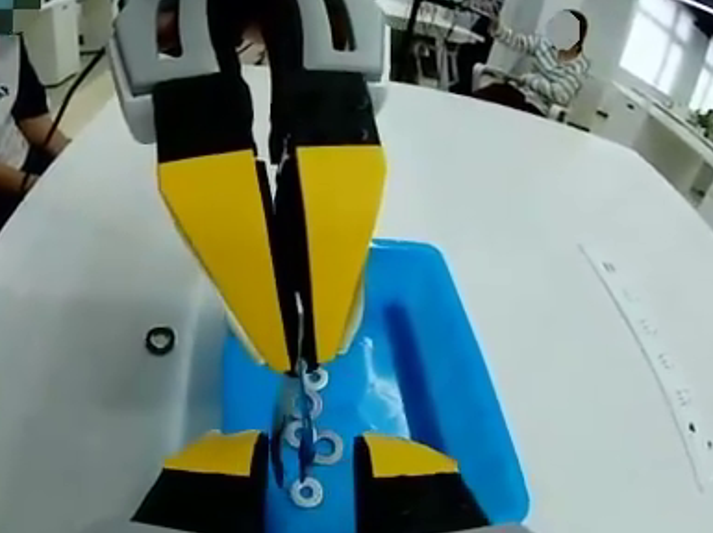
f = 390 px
How far back from the lens is point x=412, y=232? Report lengths in centimetres. Approximately 33.7 cm.
Depth reading at point x=234, y=61? Report lengths in centimetres. Approximately 8.6 cm.
Tell me how far into the scene point x=421, y=271 sits, measured from the camera. Report lengths in centimetres. Approximately 24.1 cm.
What distance separates point x=599, y=380 from the camera? Report lengths in centimetres. Approximately 25.5 cm.
how far apart point x=421, y=271 and point x=412, y=232
Report lengths in centimetres. Approximately 10.2 cm.
In terms of distance from the camera, does point x=323, y=469 exceed point x=417, y=58? Yes or no? No.
